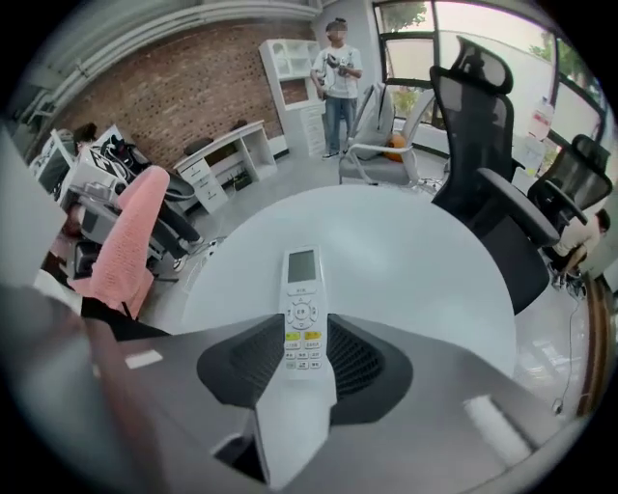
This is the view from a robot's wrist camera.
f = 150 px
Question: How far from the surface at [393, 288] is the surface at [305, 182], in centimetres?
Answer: approximately 165.6 cm

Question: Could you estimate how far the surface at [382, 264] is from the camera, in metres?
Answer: approximately 0.169 m

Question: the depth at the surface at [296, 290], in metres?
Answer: approximately 0.156 m

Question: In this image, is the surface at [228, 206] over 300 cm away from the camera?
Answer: no

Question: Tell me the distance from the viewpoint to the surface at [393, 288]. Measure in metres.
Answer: approximately 0.148 m

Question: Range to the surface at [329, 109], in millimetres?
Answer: approximately 1302 mm

